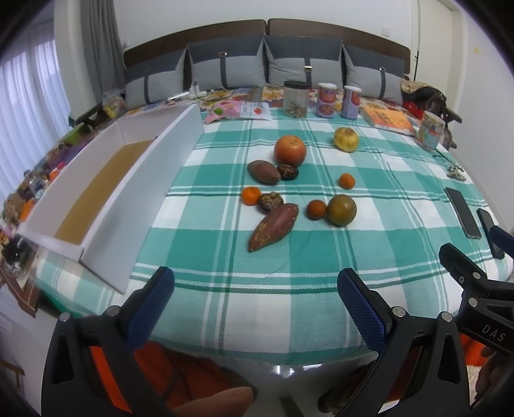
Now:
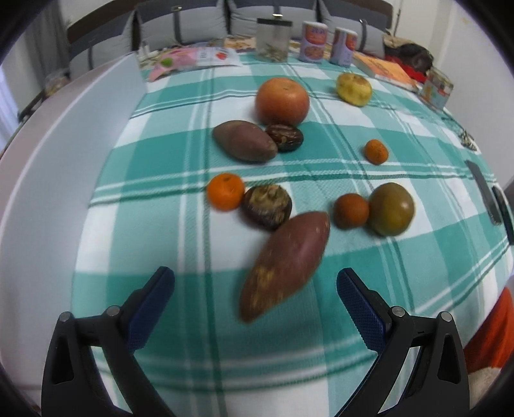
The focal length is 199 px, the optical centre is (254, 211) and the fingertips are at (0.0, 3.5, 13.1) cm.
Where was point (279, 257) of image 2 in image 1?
[269, 218]
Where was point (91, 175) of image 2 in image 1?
[169, 179]
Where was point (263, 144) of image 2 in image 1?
[273, 174]
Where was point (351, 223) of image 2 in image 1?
[314, 214]
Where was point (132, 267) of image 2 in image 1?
[193, 226]
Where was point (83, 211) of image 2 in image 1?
[162, 197]
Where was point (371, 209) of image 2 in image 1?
[326, 208]
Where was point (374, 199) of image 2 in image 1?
[329, 203]
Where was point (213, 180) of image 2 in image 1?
[245, 189]
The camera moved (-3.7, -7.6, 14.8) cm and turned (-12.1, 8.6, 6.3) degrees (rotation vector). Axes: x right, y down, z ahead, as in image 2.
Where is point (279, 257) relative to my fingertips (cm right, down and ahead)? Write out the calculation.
In image 1: (269, 218)
Lens distortion: small
Corrected for the turn = (269, 218) rotated by (12.1, -8.6, -6.3) degrees = (237, 176)
Parallax in y = 176 − 257 = -81 px
Pixels from centre = 176 − 211 = -35 px
Depth = (focal length × move down − pixels from centre × move ahead) / parallax = (199 × (-7.6) − (-35) × 14.8) / (-81) = (-1512.4 − (-518)) / (-81) = -994.4 / (-81) = 12.3 cm
Right of the camera = (x − centre x) × depth / focal length = (279 − 254) × 12.3 / 199 = 1.5 cm
Down from the camera = (y − centre y) × depth / focal length = (257 − 211) × 12.3 / 199 = 2.8 cm
Offset = (right, down, depth) − fingertips = (1.5, 2.8, 12.3) − (0.0, 3.5, 13.1) = (1.5, -0.7, -0.8) cm
Between the fingers? yes
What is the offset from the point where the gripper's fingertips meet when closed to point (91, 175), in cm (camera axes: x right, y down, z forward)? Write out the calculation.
In image 1: (169, 179)
Lens distortion: too large to triangulate
Estimated depth ≈ 17.8 cm
Right of the camera ≈ -19.7 cm
Down from the camera ≈ -4.4 cm
Offset = (right, down, depth) − fingertips = (-19.7, -4.4, 17.8) − (0.0, 3.5, 13.1) = (-19.7, -7.9, 4.7) cm
Between the fingers? no
